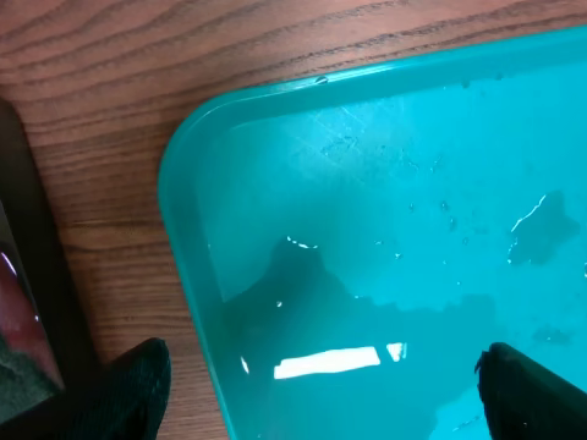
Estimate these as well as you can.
Question: How do the point at <81, 400> and the point near <39, 245> compare, which is closer to the camera? Answer in JSON.
Answer: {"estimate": "point at <81, 400>"}

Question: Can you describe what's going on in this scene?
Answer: A teal tray with puddles and droplets of clear liquid sits on a brown wood-grain surface, with bright light reflecting off it. Part of a dark-edged object with something reddish and something dark grey-green shows at the left edge. Two black gripper fingers reach in from the bottom.

Question: Give an estimate of the distance between the point at <66, 381> and the point near <39, 245>. I need it in mm. Answer in JSON.
Answer: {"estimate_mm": 63}

Question: Of the point at <201, 61> and the point at <207, 357>, which sits deeper in the scene? Answer in JSON.
Answer: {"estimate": "point at <207, 357>"}

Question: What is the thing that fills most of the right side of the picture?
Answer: It is a teal plastic tray with a raised rim and a rounded corner.

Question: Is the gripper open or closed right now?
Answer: The gripper is open, with a wide gap between its two black fingers.

